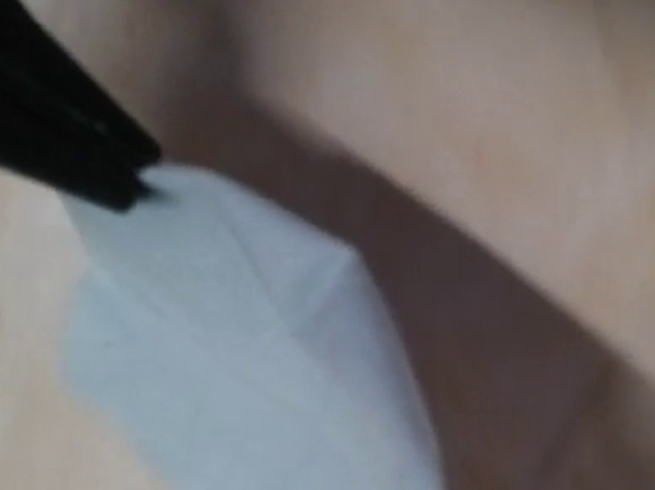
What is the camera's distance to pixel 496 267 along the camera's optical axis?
0.460ft

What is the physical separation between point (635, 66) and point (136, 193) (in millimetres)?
87

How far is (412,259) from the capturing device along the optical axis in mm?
147

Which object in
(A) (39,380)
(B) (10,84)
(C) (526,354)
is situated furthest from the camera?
(A) (39,380)

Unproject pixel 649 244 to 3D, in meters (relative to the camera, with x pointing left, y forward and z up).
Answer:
(-0.051, 0.130, 0.000)

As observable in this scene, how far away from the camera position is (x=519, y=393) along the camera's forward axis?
0.136 metres

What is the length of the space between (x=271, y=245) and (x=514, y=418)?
2.07 inches

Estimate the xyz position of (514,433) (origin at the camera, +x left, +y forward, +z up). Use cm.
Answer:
(-3.0, 13.6, -3.1)

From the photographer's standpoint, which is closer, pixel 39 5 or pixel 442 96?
pixel 442 96

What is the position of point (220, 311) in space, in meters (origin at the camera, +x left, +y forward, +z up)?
(0.020, 0.160, -0.012)

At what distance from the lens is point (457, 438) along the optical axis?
0.140 meters

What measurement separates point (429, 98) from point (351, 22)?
23mm

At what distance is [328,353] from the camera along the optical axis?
5.91 inches

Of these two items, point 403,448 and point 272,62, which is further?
point 272,62

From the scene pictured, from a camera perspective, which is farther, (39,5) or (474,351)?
(39,5)

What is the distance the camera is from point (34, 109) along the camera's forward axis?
0.389 ft

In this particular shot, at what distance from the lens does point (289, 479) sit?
5.96 inches

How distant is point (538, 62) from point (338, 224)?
4.5 cm

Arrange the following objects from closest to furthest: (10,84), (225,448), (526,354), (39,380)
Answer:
(10,84) < (526,354) < (225,448) < (39,380)

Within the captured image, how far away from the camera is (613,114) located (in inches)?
5.29

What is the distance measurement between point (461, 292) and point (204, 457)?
5.9cm

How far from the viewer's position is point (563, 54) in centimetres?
13.9
